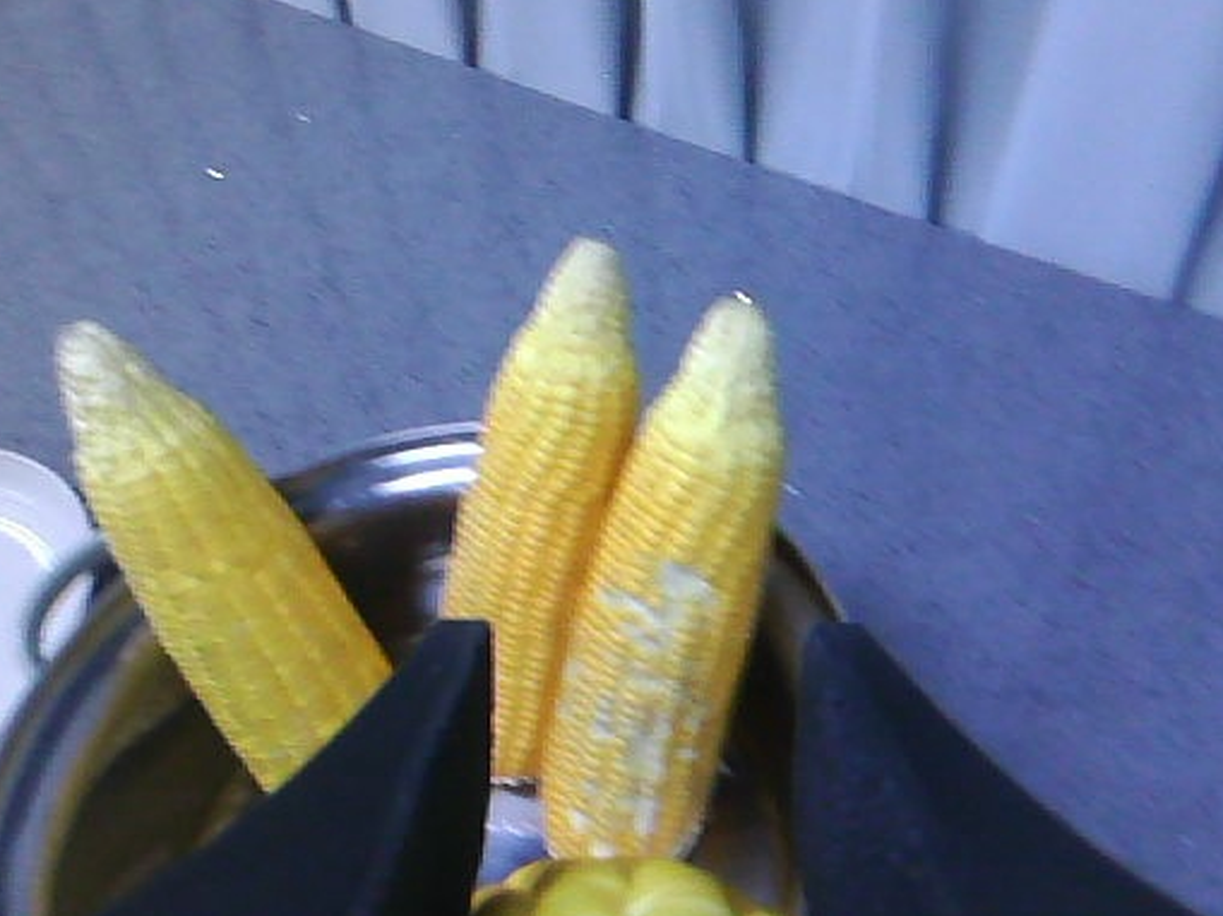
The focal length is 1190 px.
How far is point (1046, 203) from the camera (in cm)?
59.4
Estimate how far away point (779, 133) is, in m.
0.68
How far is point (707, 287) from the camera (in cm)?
62.9
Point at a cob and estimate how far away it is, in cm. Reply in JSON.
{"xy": [239, 595], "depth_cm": 32.5}
